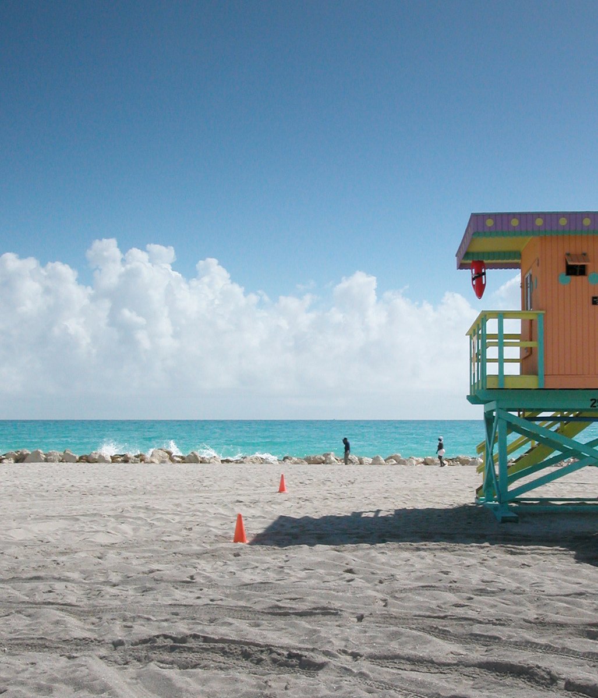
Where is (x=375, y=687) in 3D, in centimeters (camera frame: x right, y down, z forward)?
(55, 245, 465)

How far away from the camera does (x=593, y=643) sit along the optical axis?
5.34m

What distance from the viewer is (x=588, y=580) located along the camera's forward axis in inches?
288

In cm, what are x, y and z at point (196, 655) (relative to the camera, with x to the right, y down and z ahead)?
(-85, 253, 532)

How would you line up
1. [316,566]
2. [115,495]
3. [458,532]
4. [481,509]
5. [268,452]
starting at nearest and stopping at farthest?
[316,566] < [458,532] < [481,509] < [115,495] < [268,452]

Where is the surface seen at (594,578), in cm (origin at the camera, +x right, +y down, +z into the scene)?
(338, 263, 736)

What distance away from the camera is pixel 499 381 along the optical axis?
37.4ft

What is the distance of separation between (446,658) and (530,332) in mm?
8078

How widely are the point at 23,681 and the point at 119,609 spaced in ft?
5.66

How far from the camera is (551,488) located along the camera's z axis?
713 inches

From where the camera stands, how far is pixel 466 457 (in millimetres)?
32781

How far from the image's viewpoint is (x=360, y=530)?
10.9 m

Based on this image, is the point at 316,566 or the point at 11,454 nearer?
the point at 316,566

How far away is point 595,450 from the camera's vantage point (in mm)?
11609

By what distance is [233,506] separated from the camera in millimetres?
13805

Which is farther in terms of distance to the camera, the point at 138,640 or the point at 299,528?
the point at 299,528

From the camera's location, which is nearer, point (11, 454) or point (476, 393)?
point (476, 393)

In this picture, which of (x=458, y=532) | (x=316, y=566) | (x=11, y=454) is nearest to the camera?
(x=316, y=566)

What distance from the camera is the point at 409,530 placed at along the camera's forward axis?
35.6 ft

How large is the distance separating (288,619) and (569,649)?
2473mm

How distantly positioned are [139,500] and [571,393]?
31.7 feet

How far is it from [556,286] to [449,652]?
7879 millimetres

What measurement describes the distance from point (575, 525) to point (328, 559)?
5082mm
